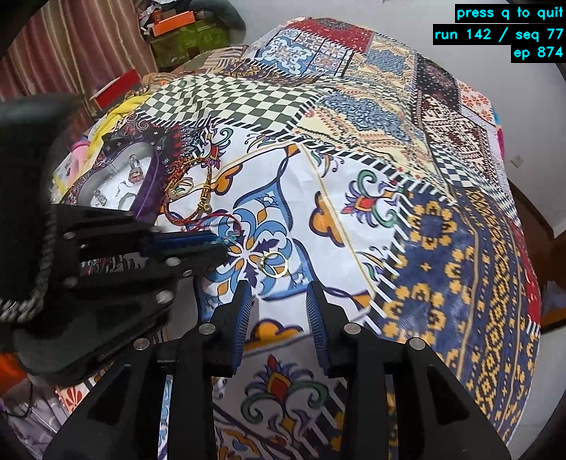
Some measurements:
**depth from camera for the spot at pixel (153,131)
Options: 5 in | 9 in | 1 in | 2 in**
9 in

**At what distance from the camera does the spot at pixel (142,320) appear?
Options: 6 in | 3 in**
3 in

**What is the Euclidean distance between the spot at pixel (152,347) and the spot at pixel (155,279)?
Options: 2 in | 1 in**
2 in

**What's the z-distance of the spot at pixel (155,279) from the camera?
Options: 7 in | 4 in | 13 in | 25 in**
4 in

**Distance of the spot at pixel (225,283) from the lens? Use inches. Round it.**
6 in

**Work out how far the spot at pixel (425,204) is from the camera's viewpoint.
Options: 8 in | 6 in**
6 in

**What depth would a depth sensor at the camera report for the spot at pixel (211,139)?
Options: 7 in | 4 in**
7 in

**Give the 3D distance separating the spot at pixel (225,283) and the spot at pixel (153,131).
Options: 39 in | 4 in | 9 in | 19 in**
9 in

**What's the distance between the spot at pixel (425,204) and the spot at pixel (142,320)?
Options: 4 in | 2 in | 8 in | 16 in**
8 in

